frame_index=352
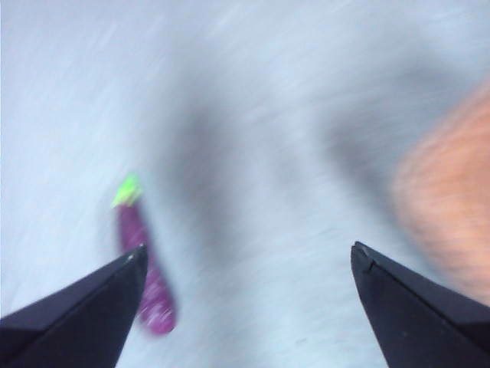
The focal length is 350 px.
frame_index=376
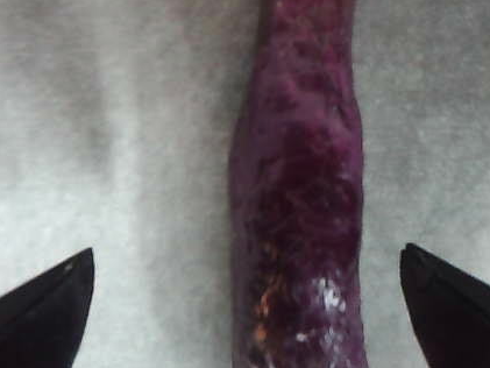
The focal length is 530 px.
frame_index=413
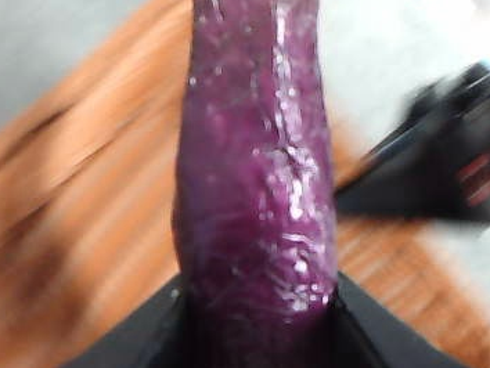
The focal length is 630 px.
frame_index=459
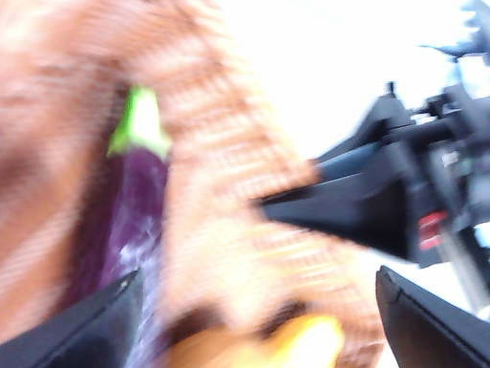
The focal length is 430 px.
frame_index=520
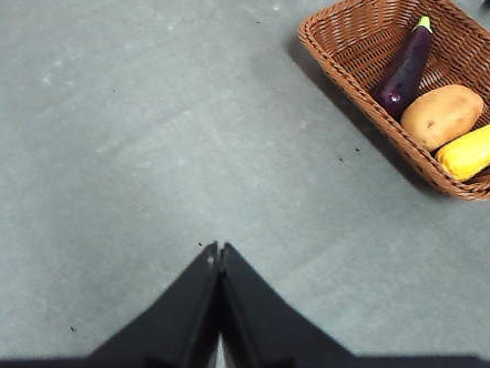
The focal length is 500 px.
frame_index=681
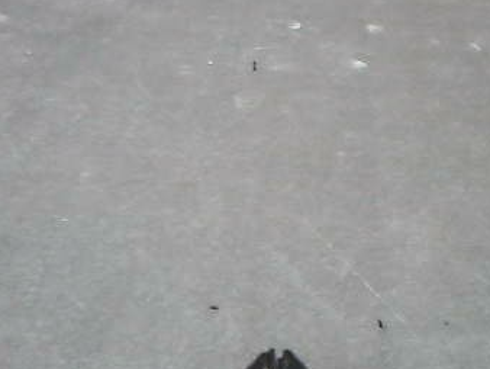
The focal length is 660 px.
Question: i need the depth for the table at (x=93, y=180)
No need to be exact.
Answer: Its depth is about 37 cm.

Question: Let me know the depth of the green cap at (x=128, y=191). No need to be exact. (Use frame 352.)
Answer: I'd say 41 cm.

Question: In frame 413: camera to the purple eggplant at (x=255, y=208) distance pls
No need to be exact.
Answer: 11 cm, roughly.

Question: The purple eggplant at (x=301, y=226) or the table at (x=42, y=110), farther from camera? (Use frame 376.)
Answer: The table.

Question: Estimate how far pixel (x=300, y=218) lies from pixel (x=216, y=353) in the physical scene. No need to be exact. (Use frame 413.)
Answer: 3 cm

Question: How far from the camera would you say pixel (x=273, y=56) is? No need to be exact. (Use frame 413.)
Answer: Maybe 11 cm.

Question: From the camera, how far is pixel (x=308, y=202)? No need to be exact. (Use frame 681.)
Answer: Somewhere near 35 cm.

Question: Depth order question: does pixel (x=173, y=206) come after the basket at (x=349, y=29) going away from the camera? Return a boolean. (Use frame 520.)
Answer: false

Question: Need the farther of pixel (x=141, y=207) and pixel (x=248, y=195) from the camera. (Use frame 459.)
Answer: That's pixel (x=248, y=195).

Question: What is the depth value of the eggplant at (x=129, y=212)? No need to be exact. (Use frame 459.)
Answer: I'd estimate 19 cm.

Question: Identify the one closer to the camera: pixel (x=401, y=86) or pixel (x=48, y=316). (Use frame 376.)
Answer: Pixel (x=48, y=316) is closer.

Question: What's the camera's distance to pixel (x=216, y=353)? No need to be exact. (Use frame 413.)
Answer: The camera is 11 cm from pixel (x=216, y=353).

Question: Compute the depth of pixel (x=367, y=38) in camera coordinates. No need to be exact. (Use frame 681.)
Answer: 54 cm from the camera.

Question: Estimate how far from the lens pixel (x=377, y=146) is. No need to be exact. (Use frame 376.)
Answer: Estimated at 16 cm.

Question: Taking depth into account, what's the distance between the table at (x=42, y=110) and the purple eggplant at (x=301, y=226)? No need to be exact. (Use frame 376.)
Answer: Straight line: 8 cm.

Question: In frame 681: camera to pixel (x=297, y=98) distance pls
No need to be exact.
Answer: Estimated at 45 cm.

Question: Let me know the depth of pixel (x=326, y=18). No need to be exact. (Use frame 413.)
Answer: Maybe 82 cm.

